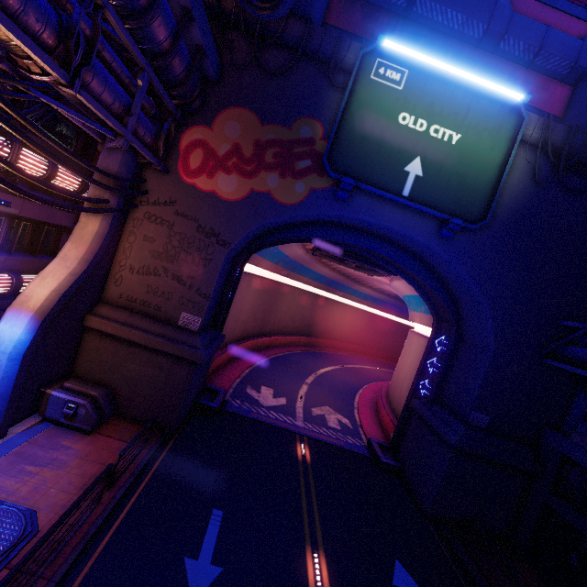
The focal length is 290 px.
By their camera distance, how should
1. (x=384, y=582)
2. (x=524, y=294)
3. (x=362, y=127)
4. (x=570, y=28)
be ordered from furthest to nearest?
1. (x=570, y=28)
2. (x=524, y=294)
3. (x=362, y=127)
4. (x=384, y=582)

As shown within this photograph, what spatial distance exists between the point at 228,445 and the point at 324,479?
4.81 metres

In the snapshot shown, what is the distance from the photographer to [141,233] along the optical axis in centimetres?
1295

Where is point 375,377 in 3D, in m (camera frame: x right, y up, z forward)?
(10.85, -11.09, 38.78)

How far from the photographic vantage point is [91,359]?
12742 millimetres

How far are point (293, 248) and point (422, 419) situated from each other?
14676 millimetres

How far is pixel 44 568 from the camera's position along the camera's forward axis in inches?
265

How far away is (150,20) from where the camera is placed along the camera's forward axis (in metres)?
8.24

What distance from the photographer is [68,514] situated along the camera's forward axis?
22.7 feet

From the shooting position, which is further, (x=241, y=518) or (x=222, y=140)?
(x=222, y=140)

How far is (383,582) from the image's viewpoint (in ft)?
31.7

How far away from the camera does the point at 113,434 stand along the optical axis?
38.5ft

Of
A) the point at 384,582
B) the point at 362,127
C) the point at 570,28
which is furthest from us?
the point at 570,28

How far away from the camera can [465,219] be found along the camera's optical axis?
12812 mm

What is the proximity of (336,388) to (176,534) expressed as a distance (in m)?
21.0

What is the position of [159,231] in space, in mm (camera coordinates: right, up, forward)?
(-5941, 2737, 12977)

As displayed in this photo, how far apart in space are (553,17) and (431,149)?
11.2m

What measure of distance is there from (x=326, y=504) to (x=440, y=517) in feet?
19.6

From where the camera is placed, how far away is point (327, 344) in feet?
154

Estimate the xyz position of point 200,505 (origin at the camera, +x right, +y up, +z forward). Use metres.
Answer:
(-3.21, -7.32, 10.12)

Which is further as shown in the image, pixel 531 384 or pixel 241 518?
pixel 531 384

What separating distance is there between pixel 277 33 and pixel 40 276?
13.2 meters

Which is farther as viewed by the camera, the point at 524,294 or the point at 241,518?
the point at 524,294
